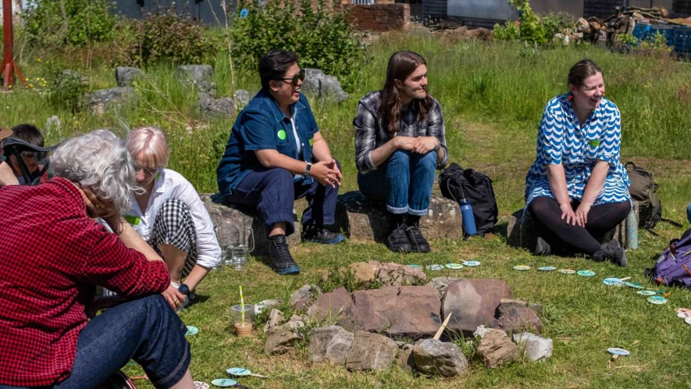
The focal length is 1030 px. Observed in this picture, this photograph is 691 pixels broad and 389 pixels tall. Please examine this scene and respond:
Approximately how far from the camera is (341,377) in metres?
4.98

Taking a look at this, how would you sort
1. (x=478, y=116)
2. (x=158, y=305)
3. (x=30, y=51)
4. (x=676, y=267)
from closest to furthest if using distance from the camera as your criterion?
(x=158, y=305), (x=676, y=267), (x=478, y=116), (x=30, y=51)

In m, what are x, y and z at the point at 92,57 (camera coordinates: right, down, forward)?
(-3.87, -2.10, 16.18)

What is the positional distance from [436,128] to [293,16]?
6.67 meters

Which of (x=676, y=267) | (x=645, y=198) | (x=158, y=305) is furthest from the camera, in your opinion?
(x=645, y=198)

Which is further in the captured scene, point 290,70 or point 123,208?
point 290,70

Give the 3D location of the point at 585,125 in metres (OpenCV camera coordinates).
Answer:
(1.70, -0.49, 7.19)

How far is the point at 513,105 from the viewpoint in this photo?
1319 centimetres

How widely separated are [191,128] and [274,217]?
4.01 meters

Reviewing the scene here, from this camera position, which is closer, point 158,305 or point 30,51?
point 158,305

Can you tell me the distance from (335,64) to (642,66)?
4.65 metres

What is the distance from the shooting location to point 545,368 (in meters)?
5.05

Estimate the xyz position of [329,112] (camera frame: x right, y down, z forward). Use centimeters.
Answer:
(-18, -93, 1178)

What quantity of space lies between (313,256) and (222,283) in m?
0.86

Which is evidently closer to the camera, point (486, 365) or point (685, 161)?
point (486, 365)

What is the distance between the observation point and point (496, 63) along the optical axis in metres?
15.4

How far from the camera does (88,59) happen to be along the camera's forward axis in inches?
623

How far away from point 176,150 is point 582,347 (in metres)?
4.94

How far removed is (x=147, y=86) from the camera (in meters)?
12.4

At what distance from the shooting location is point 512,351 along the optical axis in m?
5.08

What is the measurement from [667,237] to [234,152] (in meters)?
3.35

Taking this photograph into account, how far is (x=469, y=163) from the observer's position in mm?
10699

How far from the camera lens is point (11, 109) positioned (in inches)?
461
